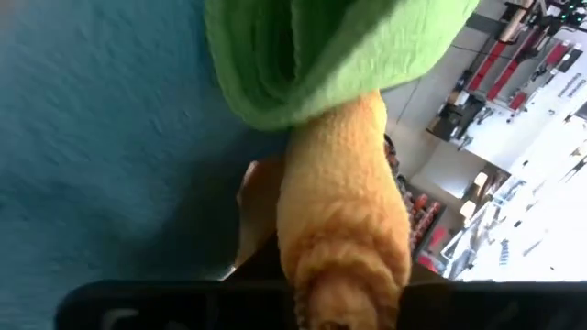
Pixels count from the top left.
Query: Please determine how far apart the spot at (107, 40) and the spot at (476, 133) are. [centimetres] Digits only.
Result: 404.6
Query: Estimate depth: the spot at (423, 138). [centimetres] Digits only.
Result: 367.7
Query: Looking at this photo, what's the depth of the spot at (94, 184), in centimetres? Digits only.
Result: 8.1
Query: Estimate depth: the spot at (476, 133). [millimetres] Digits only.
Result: 3453
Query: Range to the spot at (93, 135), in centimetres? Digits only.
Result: 7.6
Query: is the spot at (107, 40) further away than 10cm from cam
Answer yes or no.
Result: no
